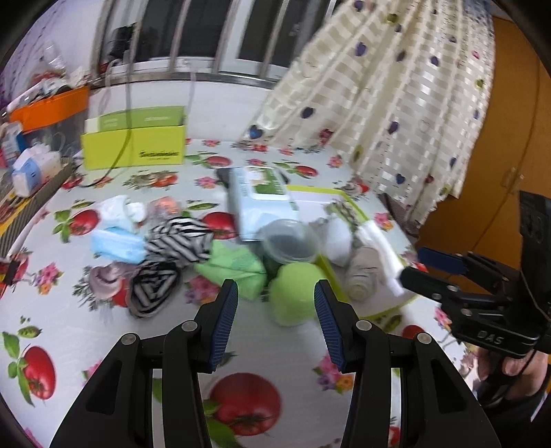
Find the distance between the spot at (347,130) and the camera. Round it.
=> 64 centimeters
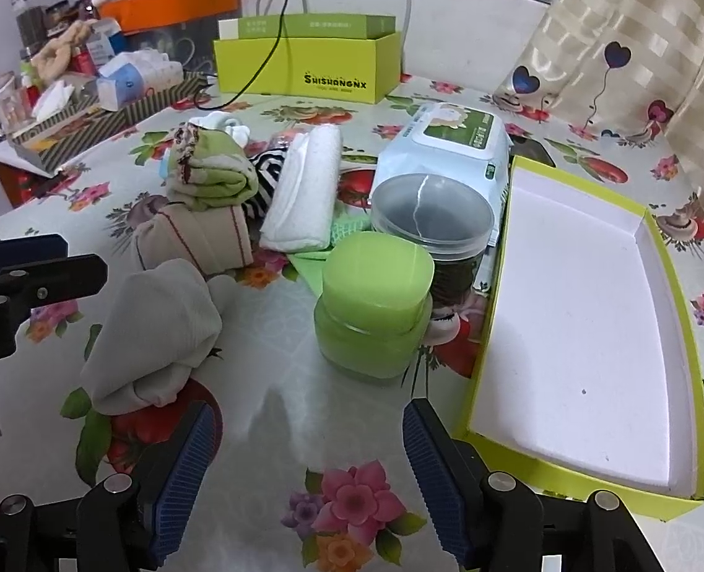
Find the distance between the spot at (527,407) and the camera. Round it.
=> 18 centimeters
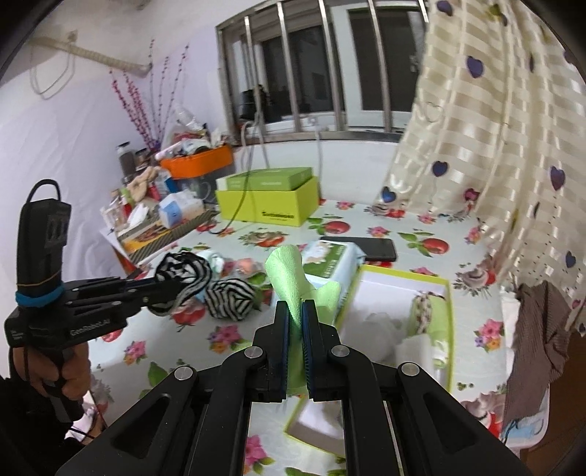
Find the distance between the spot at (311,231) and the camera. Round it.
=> 55 centimeters
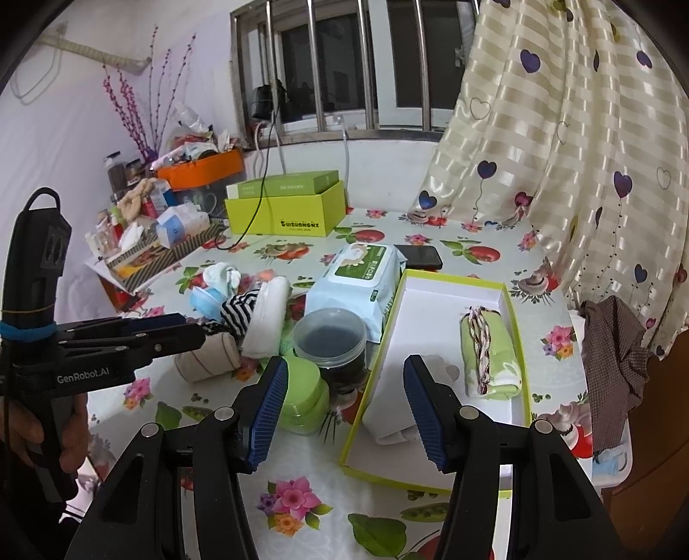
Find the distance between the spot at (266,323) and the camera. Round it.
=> 29 centimeters
